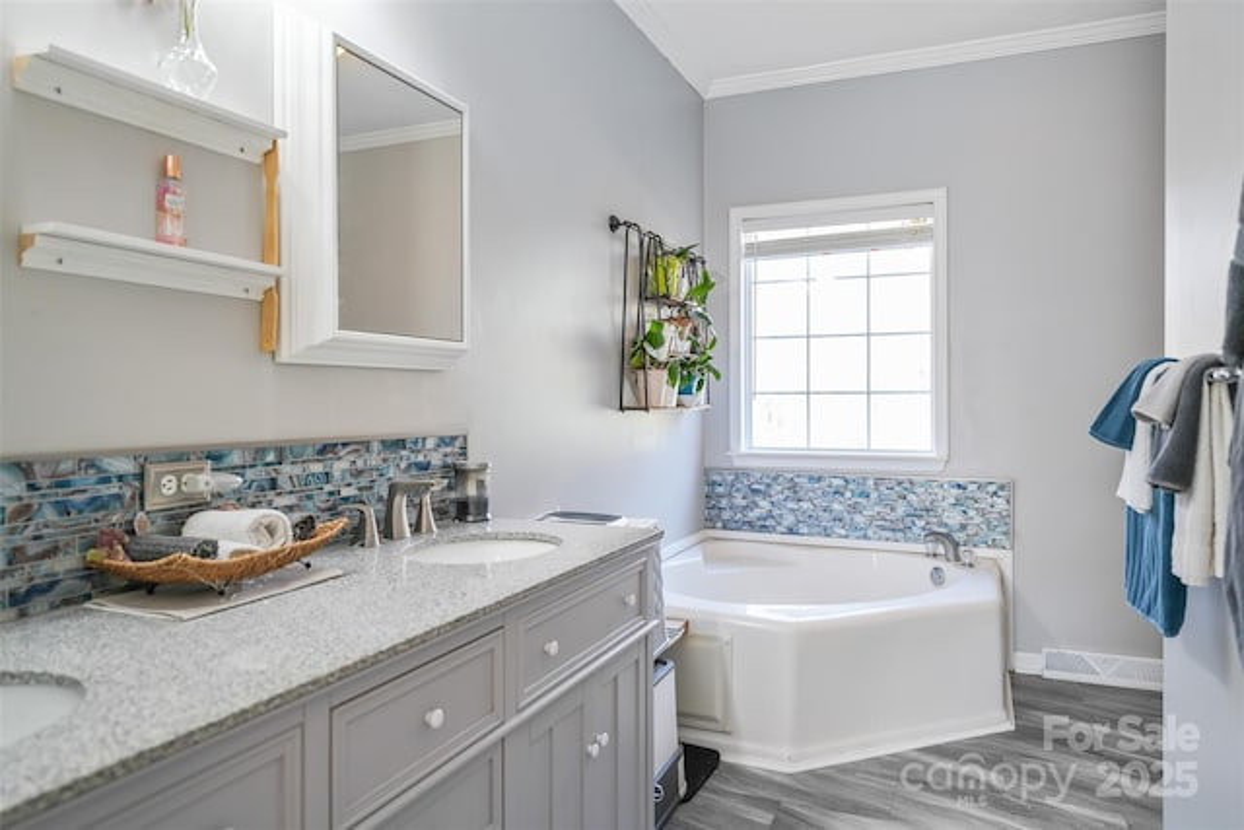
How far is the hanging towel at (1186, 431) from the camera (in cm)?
157.1
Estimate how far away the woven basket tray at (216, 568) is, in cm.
111.2
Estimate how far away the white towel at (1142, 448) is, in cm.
194.0
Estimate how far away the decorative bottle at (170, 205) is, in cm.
124.2
